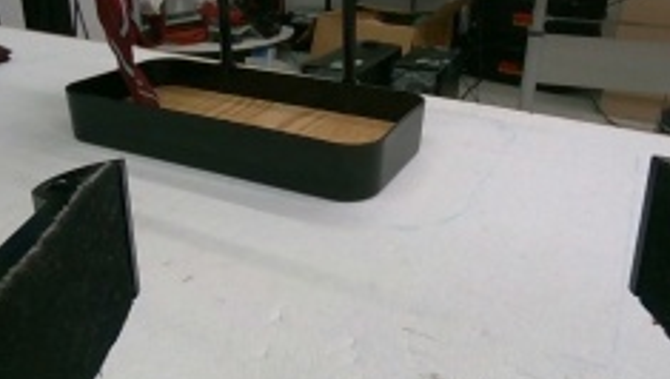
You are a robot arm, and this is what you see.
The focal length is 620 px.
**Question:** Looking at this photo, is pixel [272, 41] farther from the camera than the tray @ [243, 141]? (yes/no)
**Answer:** yes

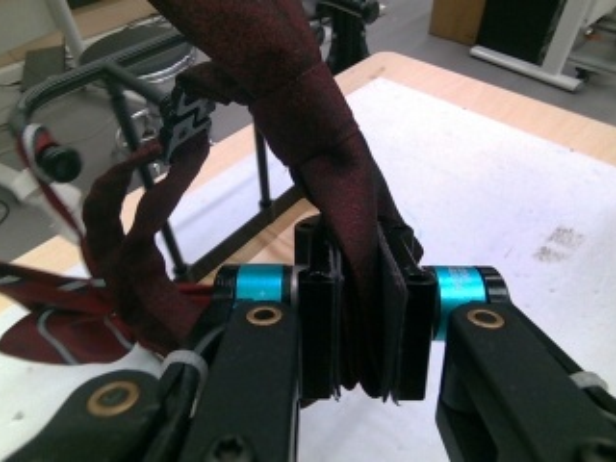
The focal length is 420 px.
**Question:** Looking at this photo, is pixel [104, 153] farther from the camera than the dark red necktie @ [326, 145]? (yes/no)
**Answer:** yes

